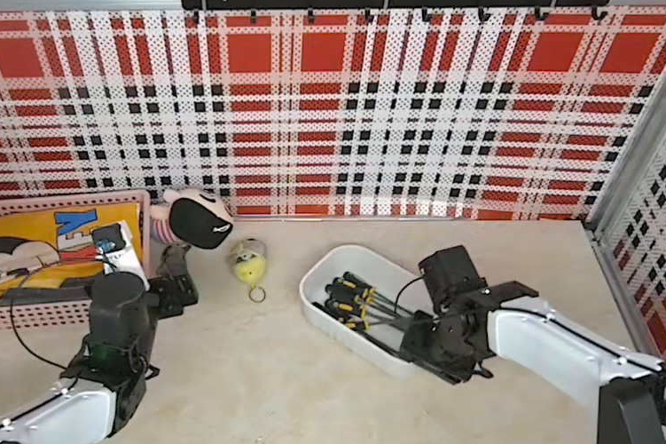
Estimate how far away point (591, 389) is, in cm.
55.9
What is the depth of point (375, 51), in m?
1.021
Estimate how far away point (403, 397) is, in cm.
100.7
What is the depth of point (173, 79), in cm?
105.3
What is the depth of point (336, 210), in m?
1.284
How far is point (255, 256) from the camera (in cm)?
112.8
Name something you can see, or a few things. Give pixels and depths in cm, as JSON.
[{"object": "yellow round keychain toy", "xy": [247, 261], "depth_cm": 111.7}]
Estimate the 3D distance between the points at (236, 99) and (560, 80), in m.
0.530
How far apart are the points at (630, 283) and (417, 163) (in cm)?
44.9
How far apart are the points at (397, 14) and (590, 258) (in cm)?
58.1
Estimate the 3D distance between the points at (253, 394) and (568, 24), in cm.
73.8
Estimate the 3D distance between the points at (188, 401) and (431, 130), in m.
0.631
